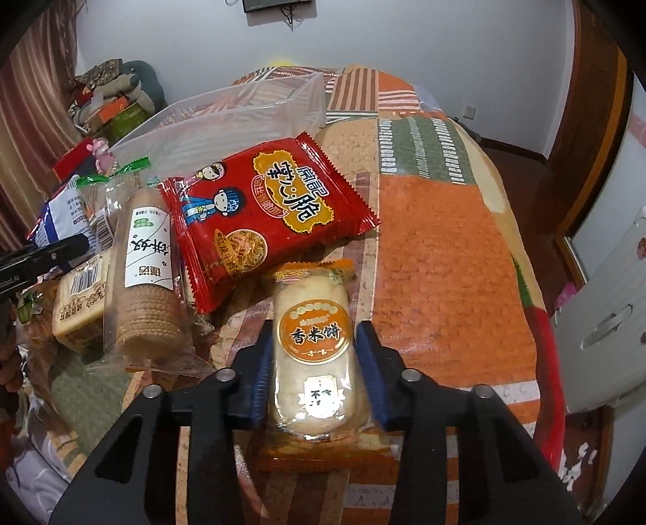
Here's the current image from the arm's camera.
> is point (399, 368) behind point (179, 151) depth-wise
no
> If you measured straight from point (286, 318) to point (399, 368) with a ruler, what would you get? No need to be exact.
about 2 inches
> how far away is point (425, 175) from the camera in this shot
No need to be exact.
about 8 inches
